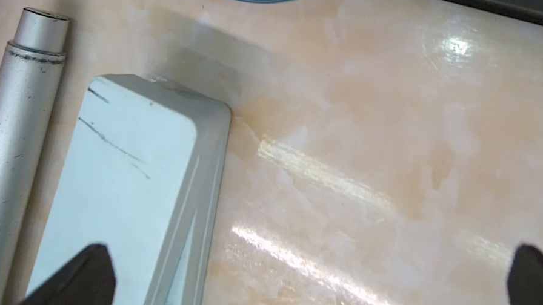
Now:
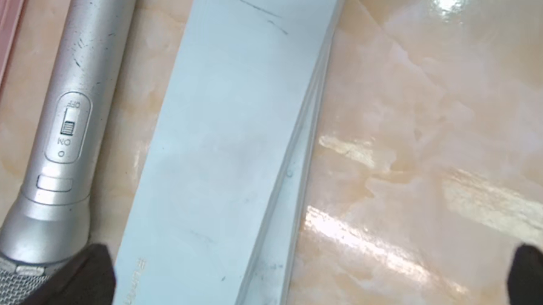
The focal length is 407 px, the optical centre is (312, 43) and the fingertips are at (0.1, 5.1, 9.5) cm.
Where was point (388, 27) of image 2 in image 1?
[275, 152]
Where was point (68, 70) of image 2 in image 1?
out of view
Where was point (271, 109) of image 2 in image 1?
[135, 250]
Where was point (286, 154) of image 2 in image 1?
[153, 290]
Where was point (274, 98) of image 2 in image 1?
[137, 237]
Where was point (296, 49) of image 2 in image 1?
[156, 192]
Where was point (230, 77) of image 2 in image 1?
[100, 216]
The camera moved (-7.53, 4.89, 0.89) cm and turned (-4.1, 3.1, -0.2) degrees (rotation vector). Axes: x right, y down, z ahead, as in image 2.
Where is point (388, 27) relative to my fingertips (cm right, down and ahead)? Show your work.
Same point in image 1: (275, 152)
Lens distortion: small
Without the rotation = (275, 152) rotated by (4.1, -3.1, 0.2) degrees = (253, 122)
Shift in x = 253 − 388 = -135 px
Pixels from centre = 253 − 312 = -59 px
Depth = (focal length × move right − pixels from centre × move ahead) / shift = (407 × (-7.53) − (-59) × 0.89) / (-135) = (-3064.71 − (-52.51)) / (-135) = -3012.2 / (-135) = 22.3 cm
Right of the camera = (x − centre x) × depth / focal length = (388 − 312) × 22.3 / 407 = 4.2 cm
Down from the camera = (y − centre y) × depth / focal length = (27 − 43) × 22.3 / 407 = -0.9 cm
From the fingertips = (right, down, depth) − fingertips = (4.2, -0.9, 22.3) − (0.1, 5.1, 9.5) = (4.1, -6.0, 12.8) cm
If I closed now, would that point be between the fingertips? no
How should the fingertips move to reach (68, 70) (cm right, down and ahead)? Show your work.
Same point in image 1: out of view, so can't triangulate
Depth by eye ≈ 22.1 cm
Right of the camera = (x − centre x) × depth / focal length = (68 − 312) × 22.1 / 407 = -13.2 cm
Down from the camera = (y − centre y) × depth / focal length = (70 − 43) × 22.1 / 407 = 1.5 cm
From the fingertips = (right, down, depth) − fingertips = (-13.2, 1.5, 22.1) − (0.1, 5.1, 9.5) = (-13.3, -3.6, 12.6) cm
If I closed now, would that point be between the fingertips? no
